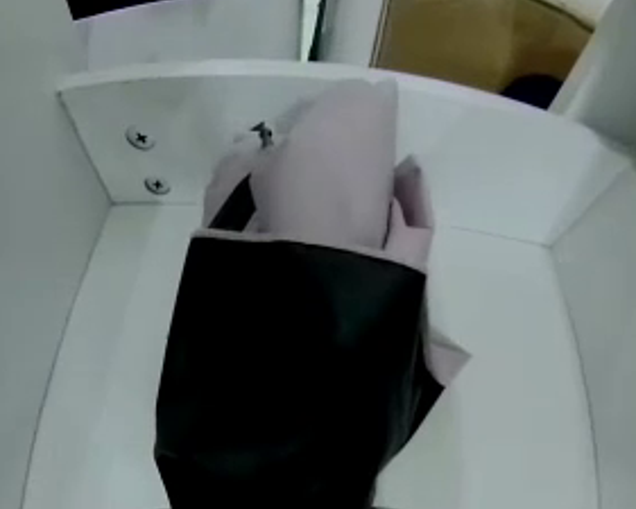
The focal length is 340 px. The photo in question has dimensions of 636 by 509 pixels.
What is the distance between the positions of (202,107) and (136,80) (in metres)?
0.028

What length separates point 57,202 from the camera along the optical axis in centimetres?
12.7

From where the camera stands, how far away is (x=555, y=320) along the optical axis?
166 millimetres

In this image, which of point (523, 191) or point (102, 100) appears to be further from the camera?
point (523, 191)

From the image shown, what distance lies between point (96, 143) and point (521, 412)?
0.233 meters

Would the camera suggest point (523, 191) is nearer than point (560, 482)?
No

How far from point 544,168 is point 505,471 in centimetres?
14.3

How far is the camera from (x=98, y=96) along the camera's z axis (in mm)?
123

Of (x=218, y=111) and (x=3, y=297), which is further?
(x=218, y=111)

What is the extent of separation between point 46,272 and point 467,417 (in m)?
0.195

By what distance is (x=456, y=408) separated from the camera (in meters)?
0.136

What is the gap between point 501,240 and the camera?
0.191 meters

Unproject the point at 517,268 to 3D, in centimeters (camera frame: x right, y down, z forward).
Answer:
(11.1, 0.4, 18.2)

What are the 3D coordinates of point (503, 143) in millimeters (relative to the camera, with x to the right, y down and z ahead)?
(84, -53, 151)

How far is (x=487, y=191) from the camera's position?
17.1 cm

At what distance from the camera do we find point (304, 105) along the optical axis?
0.136 m

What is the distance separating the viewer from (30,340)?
0.354 feet

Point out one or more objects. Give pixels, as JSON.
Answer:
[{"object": "folded umbrella", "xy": [293, 369]}]
